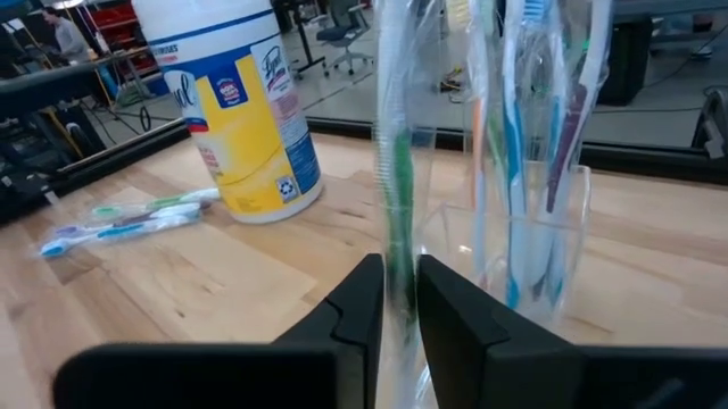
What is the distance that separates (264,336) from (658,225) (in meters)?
0.284

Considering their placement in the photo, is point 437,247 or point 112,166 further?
point 112,166

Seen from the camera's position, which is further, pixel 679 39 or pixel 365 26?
pixel 365 26

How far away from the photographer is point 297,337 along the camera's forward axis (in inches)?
2.39

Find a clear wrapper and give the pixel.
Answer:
(397, 183)

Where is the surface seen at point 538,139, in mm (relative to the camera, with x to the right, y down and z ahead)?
(86, -33, 181)

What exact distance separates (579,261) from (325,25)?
5520 millimetres

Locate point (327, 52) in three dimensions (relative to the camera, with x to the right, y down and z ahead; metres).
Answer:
(-0.542, -2.267, 5.448)

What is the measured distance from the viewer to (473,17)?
17.9cm

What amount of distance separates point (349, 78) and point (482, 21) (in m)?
4.504

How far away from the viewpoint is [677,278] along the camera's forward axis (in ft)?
0.717

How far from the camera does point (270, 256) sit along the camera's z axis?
32.6cm

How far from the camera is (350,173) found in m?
0.430

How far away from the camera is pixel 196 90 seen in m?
0.298

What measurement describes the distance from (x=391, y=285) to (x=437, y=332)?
2.5 centimetres

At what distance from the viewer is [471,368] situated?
65 mm

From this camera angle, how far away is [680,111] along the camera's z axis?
7.124ft

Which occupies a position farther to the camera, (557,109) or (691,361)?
(557,109)
